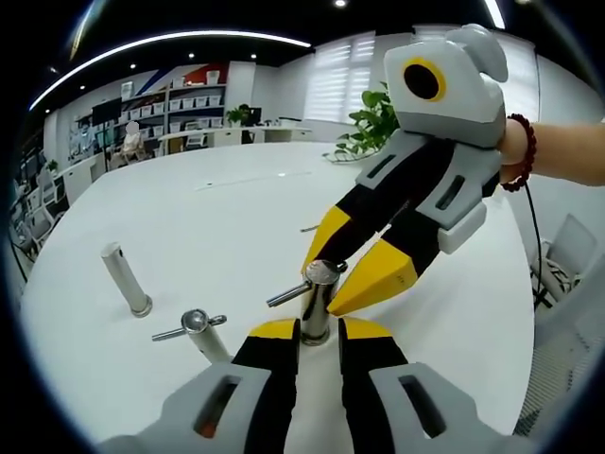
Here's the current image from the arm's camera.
Find the depth of the spot at pixel 422,370. (in mm) Roughly is fine. Don't use digits. -> forty-nine millimetres
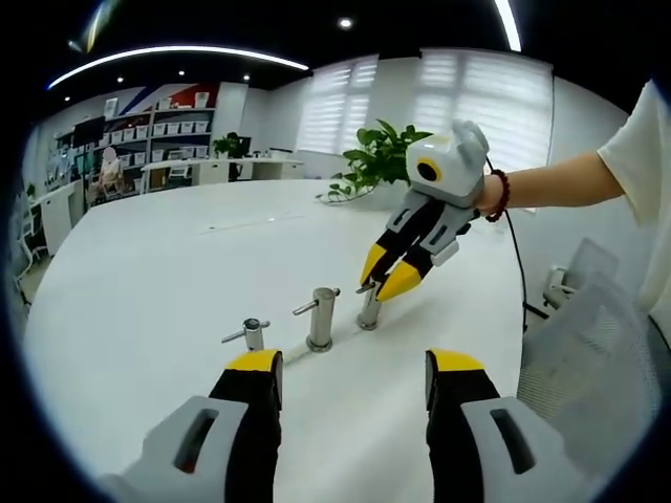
Find the depth of the spot at pixel 206,145. (in mm) Roughly is fine. Don't use digits. -> three thousand six hundred fifty-two millimetres
